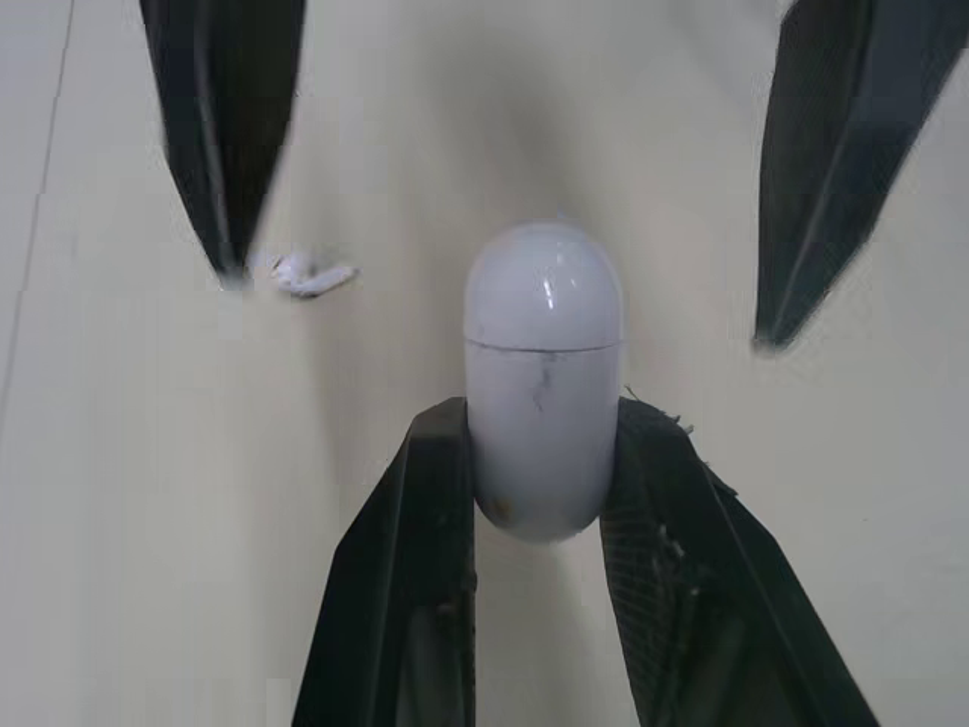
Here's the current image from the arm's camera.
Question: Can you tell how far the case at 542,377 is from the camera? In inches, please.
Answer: 2.8 in

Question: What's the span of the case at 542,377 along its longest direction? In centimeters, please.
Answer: 4.2 cm

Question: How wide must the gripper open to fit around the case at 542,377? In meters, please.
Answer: 0.020 m

